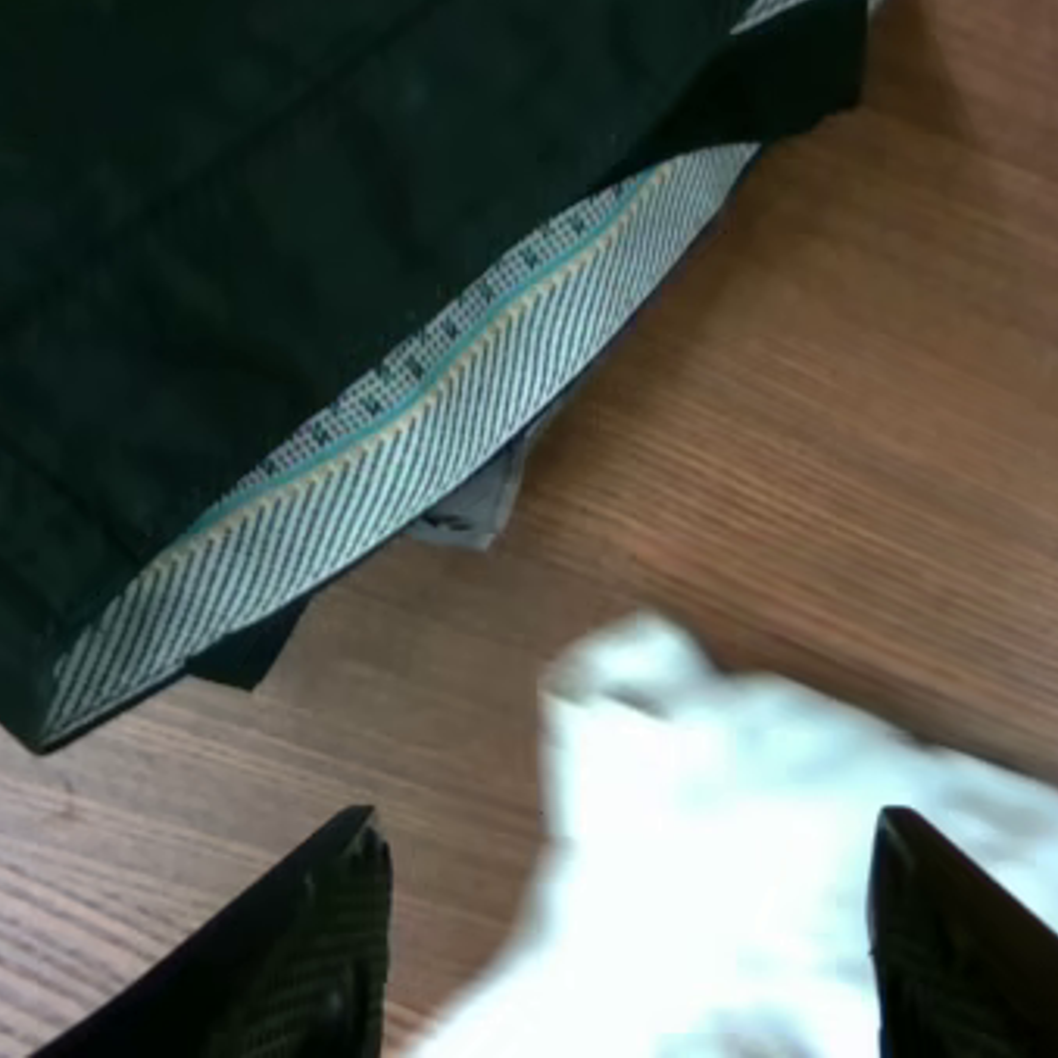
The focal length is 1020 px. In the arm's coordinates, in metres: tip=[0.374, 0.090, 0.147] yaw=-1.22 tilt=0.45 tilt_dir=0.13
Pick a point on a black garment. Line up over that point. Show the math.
Black garment: pixel (79, 182)
Going straight down, the gripper lands at: (567, 620)
Offset right in the image ≈ -0.072 m
Offset up in the image ≈ 0.076 m
Image right, in the arm's axes = (cos(yaw), sin(yaw)) = (cos(-1.22), sin(-1.22)) = (0.344, -0.939)
Image up, in the arm's axes = (-sin(yaw), cos(yaw)) = (0.939, 0.344)
Move = offset right * image right + offset up * image up = -0.072 * (0.344, -0.939) + 0.076 * (0.939, 0.344) = (0.047, 0.094) m
Goal = tip + move = (0.374, 0.090) + (0.047, 0.094) = (0.421, 0.184) m
Length of the move = sqrt(0.047^2 + 0.094^2) = 0.105 m
Lined up already (within 0.02 m)? 0.105 >= 0.02, so no
